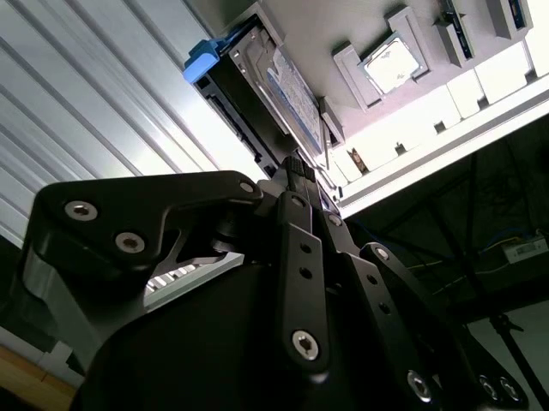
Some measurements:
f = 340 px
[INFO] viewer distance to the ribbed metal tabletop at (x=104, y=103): 32.3 centimetres
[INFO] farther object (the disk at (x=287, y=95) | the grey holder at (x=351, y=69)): the grey holder
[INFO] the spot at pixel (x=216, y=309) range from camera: 7.3 centimetres
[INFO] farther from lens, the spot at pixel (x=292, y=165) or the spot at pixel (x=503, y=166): the spot at pixel (x=503, y=166)
